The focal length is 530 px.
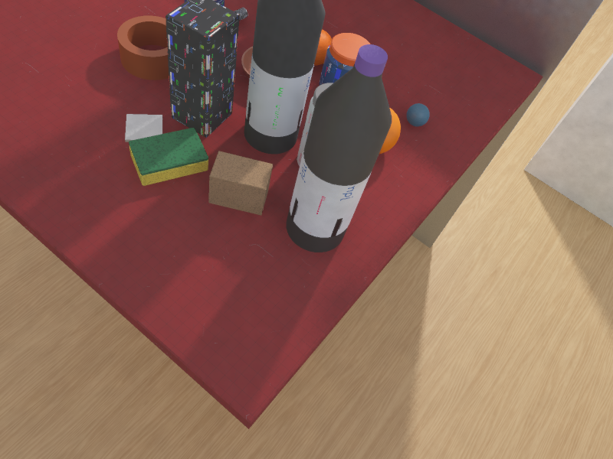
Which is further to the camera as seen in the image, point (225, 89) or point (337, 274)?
point (225, 89)

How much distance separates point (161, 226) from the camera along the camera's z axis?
732 mm

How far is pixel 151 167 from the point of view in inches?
29.45

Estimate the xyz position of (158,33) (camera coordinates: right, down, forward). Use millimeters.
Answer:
(-257, -343, 916)

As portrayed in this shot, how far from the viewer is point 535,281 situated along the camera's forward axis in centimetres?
165.0

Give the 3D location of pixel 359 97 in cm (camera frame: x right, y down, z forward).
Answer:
(5.5, -13.6, 54.1)

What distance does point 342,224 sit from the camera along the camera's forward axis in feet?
2.322

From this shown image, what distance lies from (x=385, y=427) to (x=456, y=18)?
980mm

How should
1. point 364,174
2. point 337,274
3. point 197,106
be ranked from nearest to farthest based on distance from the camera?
point 364,174 → point 337,274 → point 197,106

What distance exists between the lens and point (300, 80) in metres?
0.729

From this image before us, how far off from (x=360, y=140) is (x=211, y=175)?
24.4cm

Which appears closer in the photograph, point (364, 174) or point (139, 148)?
point (364, 174)

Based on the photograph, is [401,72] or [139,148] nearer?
[139,148]

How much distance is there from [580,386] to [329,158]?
49.78 inches

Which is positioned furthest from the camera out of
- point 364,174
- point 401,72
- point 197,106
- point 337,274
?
point 401,72

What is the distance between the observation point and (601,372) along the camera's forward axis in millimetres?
1510

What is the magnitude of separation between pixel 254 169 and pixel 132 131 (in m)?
0.221

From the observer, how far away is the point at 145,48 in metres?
0.927

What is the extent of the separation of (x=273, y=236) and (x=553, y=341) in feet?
3.760

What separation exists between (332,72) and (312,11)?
0.786 feet

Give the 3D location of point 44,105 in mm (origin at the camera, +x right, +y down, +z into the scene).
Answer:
(-407, -192, 816)

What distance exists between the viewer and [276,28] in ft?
2.149

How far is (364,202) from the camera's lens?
0.819 metres
